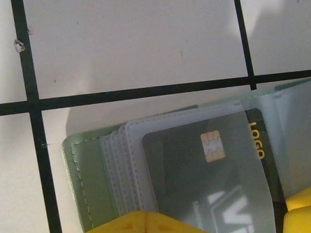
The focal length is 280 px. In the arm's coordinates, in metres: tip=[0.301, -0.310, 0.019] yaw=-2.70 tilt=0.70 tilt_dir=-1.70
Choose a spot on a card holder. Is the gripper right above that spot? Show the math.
Card holder: at (84, 174)
Going straight down, the gripper lands at: (129, 220)
Offset right in the image ≈ -0.018 m
Offset up in the image ≈ 0.018 m
Image right, in the arm's axes = (cos(yaw), sin(yaw)) = (cos(-2.70), sin(-2.70)) = (-0.904, -0.427)
Image up, in the arm's axes = (-sin(yaw), cos(yaw)) = (0.427, -0.904)
Move = offset right × image right + offset up × image up = -0.018 × (-0.904, -0.427) + 0.018 × (0.427, -0.904) = (0.024, -0.009) m
New position = tip + move = (0.301, -0.310) + (0.024, -0.009) = (0.325, -0.319) m
Distance to move = √(0.024² + (-0.009)²) = 0.026 m
Lined up (within 0.02 m)? 0.026 ≥ 0.02, so no
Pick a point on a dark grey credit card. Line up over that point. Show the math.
Dark grey credit card: at (210, 174)
Going straight down, the gripper lands at: (129, 220)
Offset right in the image ≈ 0.026 m
Offset up in the image ≈ 0.018 m
Image right, in the arm's axes = (cos(yaw), sin(yaw)) = (cos(-2.70), sin(-2.70)) = (-0.904, -0.427)
Image up, in the arm's axes = (-sin(yaw), cos(yaw)) = (0.427, -0.904)
Move = offset right × image right + offset up × image up = 0.026 × (-0.904, -0.427) + 0.018 × (0.427, -0.904) = (-0.016, -0.027) m
New position = tip + move = (0.301, -0.310) + (-0.016, -0.027) = (0.285, -0.337) m
Distance to move = √((-0.016)² + (-0.027)²) = 0.031 m
Lined up to begin with (within 0.02 m)? 0.031 ≥ 0.02, so no
